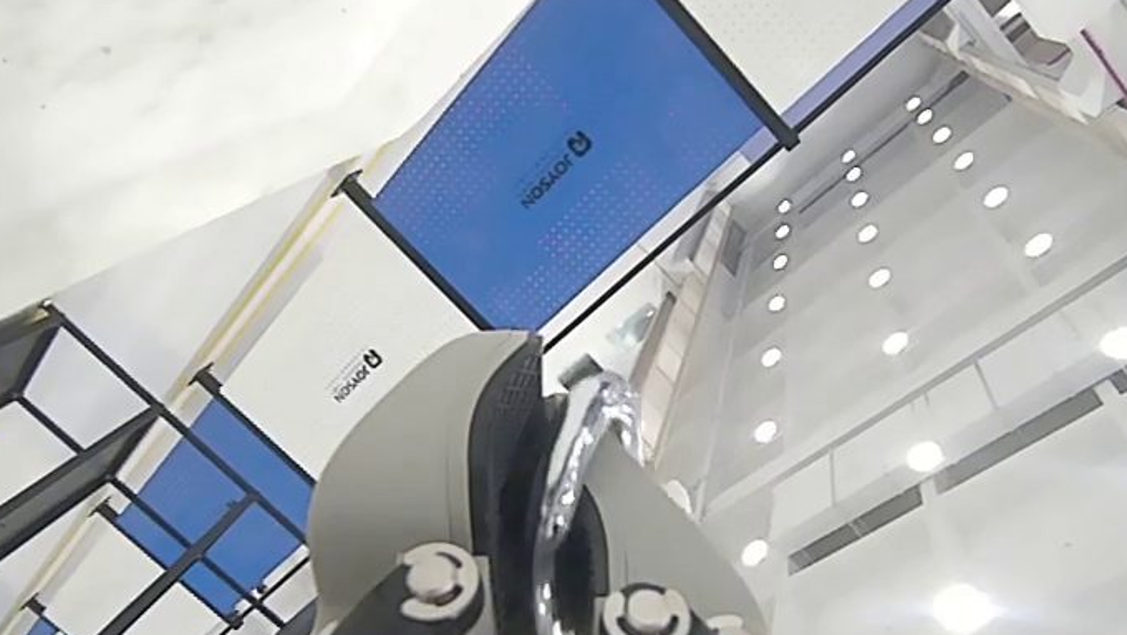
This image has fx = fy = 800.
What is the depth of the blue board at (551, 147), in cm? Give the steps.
Real size ≈ 146.8 cm
Opposite edges: (430, 257), (685, 28)
Size in the image = √((685 - 430)² + (257 - 28)²) = 343 px
Depth = focal length · real size / size in the image = 800 · 146.8 / 343 = 342.4 cm
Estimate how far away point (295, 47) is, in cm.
30.1
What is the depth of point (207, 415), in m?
4.581
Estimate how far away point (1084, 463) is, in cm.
885.2
